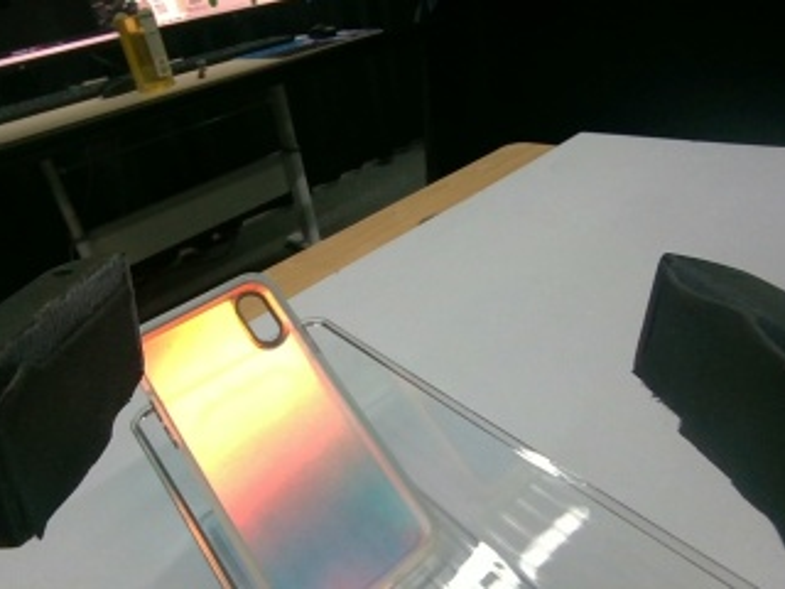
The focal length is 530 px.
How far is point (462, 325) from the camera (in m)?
0.361
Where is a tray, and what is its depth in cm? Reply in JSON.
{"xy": [555, 516], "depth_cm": 22.9}
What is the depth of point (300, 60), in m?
1.189
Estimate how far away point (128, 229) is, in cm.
156.4
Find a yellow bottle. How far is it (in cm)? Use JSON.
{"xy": [143, 47], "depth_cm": 110.8}
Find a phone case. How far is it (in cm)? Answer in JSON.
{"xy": [285, 452], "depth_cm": 22.6}
